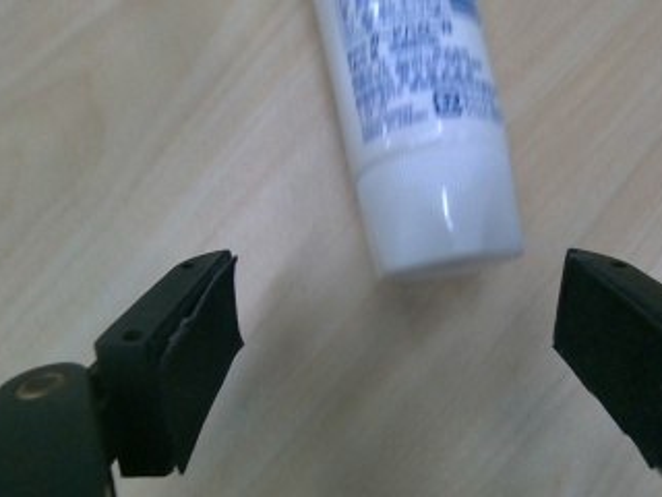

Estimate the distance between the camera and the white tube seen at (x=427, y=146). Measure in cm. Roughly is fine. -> 10 centimeters
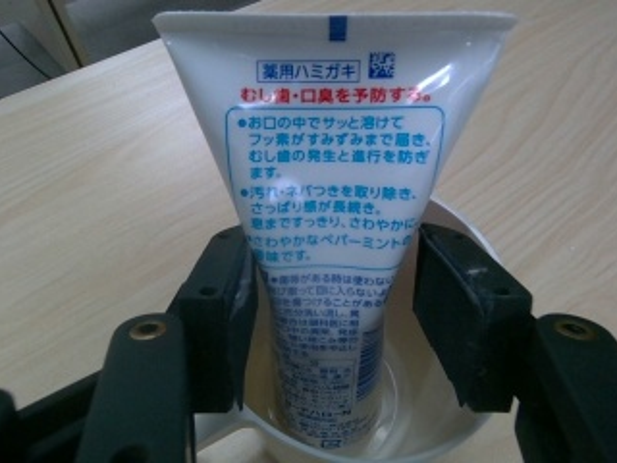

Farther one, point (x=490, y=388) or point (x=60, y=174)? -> Point (x=60, y=174)
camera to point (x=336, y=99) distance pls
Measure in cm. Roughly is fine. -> 8 centimeters
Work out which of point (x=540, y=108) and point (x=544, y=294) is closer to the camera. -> Point (x=544, y=294)
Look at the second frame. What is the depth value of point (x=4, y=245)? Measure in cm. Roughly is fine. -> 22 centimeters
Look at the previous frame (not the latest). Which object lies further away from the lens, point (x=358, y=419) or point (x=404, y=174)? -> Point (x=358, y=419)
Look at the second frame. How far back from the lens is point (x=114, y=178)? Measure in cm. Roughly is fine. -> 25 centimeters
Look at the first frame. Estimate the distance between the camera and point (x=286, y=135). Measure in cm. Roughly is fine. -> 14 centimeters
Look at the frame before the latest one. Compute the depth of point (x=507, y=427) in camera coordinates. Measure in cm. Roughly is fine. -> 13 centimeters
